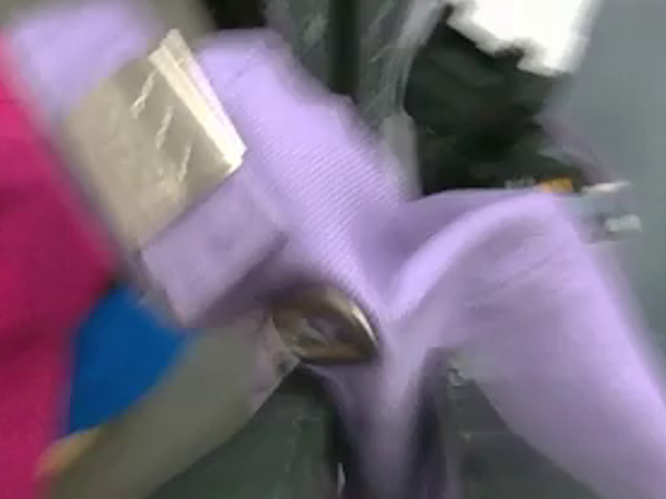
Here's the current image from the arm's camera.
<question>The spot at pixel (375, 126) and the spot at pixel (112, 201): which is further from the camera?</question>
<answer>spot at pixel (375, 126)</answer>
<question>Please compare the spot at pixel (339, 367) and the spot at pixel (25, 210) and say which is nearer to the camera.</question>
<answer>spot at pixel (339, 367)</answer>
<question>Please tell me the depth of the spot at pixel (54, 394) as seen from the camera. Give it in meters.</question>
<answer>0.385</answer>
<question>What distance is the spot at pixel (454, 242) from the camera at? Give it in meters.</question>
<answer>0.127</answer>
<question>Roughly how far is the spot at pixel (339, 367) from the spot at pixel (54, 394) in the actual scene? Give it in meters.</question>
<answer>0.287</answer>
